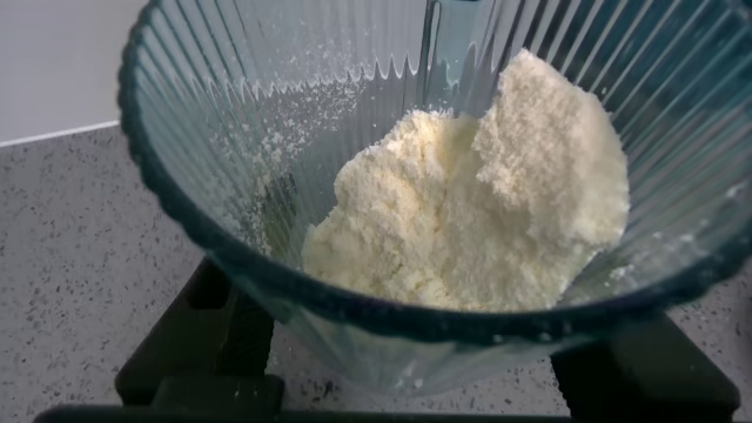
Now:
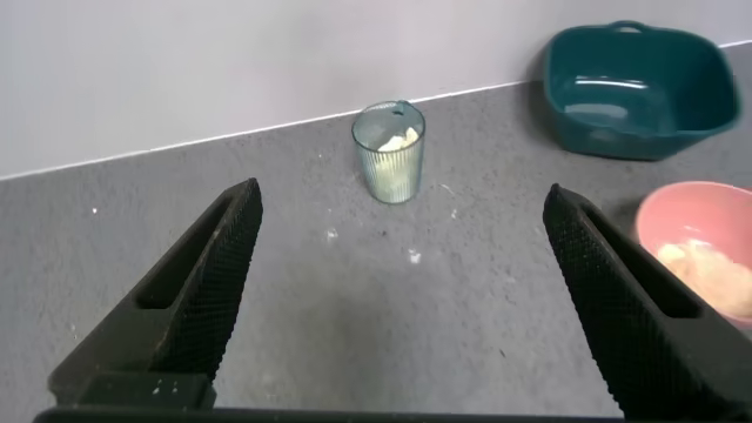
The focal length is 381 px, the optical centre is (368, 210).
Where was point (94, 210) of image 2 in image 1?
out of view
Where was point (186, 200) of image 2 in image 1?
out of view
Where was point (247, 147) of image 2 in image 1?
[17, 177]
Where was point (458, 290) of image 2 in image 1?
out of view
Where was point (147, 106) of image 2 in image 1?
out of view
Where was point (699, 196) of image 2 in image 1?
out of view
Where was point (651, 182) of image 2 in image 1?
out of view
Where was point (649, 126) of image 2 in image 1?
out of view
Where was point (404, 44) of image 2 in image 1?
out of view
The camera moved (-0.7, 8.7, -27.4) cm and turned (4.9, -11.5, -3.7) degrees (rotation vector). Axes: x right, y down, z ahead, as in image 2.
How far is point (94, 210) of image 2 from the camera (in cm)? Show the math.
In image 1: out of view, so can't triangulate
Estimated depth ≈ 56.6 cm
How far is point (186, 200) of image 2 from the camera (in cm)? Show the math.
In image 1: out of view, so can't triangulate
Estimated depth ≈ 55.6 cm
